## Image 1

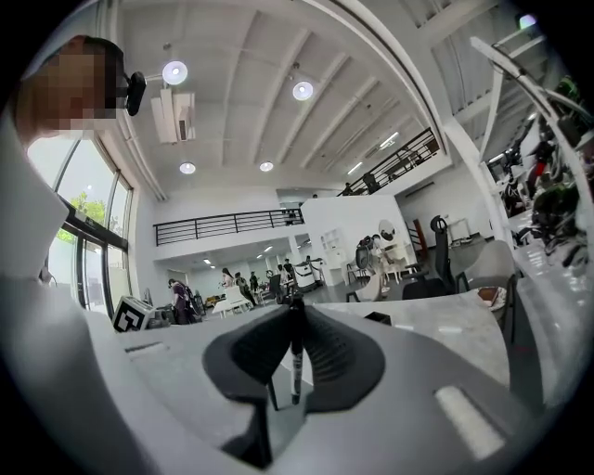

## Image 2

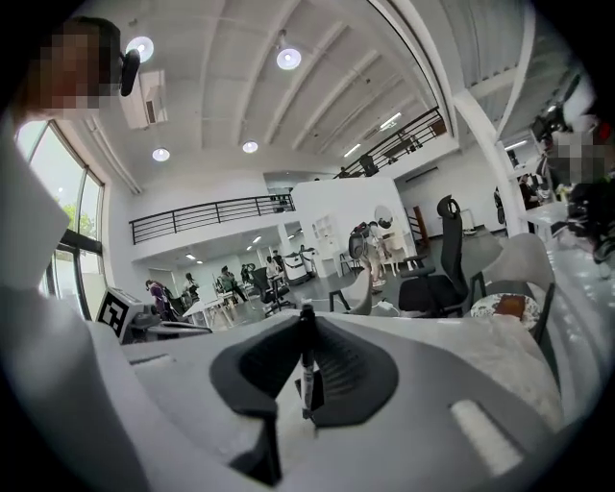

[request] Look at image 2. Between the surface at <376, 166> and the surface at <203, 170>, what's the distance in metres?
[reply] approx. 6.56 metres
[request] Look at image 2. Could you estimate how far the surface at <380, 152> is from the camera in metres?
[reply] approx. 4.52 metres
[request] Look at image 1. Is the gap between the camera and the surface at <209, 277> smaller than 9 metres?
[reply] yes
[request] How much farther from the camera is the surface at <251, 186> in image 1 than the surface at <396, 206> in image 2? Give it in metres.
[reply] 2.96 metres
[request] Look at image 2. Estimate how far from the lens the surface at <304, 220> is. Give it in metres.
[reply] approx. 5.59 metres
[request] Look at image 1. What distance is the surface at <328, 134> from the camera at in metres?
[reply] approx. 5.54 metres
